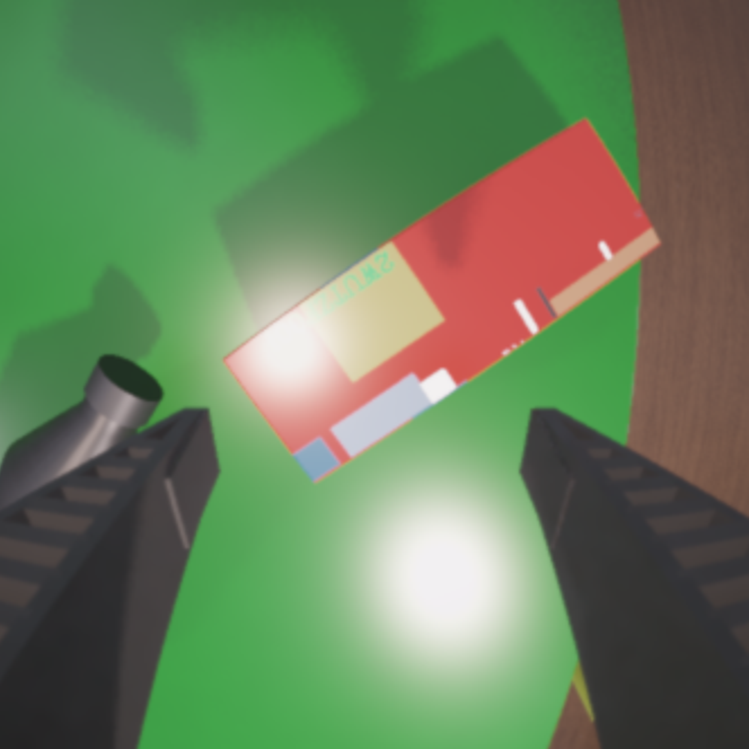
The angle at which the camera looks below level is 80°.
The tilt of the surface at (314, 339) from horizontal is 0°.
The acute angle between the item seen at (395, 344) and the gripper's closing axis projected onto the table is 35°.
